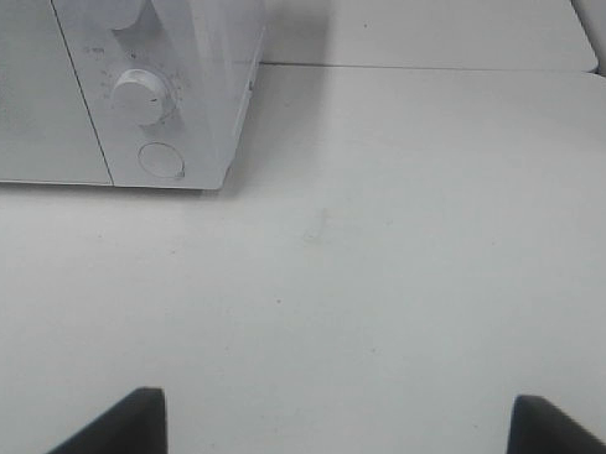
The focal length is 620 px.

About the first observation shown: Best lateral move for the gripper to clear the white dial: right.
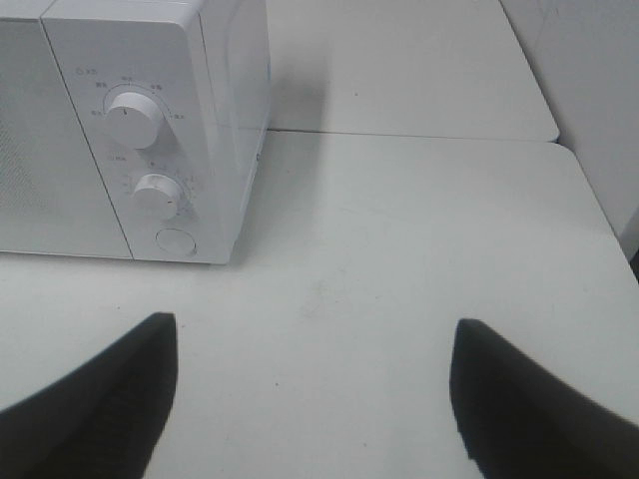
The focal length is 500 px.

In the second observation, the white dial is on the left.
